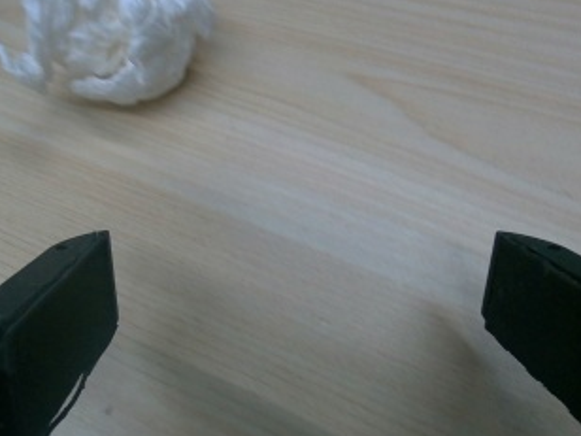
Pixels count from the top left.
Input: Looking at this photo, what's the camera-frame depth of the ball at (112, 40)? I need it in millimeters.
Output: 125 mm
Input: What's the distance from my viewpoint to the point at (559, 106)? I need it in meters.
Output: 0.143 m
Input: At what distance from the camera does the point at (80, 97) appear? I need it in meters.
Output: 0.147 m
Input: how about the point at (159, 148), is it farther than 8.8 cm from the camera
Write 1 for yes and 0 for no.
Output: 1
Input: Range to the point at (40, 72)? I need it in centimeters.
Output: 12.0 cm
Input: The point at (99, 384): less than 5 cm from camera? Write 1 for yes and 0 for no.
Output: 0
